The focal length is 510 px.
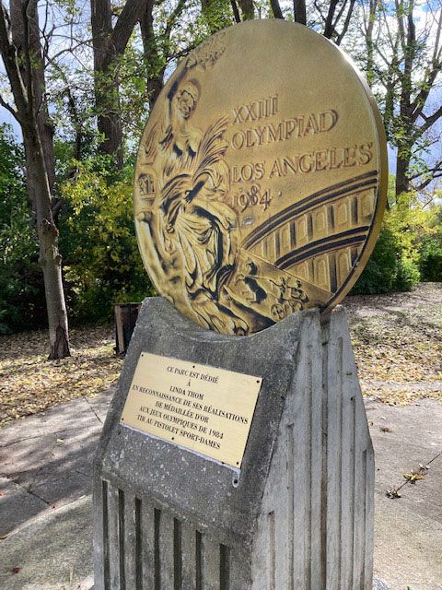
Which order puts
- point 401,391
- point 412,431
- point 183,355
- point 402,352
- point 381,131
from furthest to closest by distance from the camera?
point 402,352 > point 401,391 > point 412,431 > point 183,355 > point 381,131

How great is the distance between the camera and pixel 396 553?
2.75m

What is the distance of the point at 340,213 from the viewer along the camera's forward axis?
1.93 metres

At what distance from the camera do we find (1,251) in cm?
1030

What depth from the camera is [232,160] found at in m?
2.24

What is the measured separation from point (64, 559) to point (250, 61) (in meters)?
2.61

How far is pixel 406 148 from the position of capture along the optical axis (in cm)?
1066

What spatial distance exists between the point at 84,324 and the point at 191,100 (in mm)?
8978

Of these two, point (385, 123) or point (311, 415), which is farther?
point (385, 123)

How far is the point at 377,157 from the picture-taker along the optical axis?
1827mm

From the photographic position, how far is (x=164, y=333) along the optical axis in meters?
2.43

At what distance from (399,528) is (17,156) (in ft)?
40.8

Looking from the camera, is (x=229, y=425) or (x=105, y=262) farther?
(x=105, y=262)

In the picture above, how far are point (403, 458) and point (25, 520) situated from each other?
9.20ft

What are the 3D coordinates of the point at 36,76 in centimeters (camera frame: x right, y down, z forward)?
(-375, -444, 1043)

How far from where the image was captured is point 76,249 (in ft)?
34.7

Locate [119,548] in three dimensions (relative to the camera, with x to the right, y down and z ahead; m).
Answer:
(-0.45, 1.11, 2.25)

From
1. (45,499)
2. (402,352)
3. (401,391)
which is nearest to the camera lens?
(45,499)

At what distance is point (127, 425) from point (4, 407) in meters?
3.96

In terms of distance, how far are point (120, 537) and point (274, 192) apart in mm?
1625

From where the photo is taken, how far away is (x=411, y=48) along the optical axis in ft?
36.1

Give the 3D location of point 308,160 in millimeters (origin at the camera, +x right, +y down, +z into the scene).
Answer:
(341, -519, 1989)

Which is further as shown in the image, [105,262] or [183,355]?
[105,262]
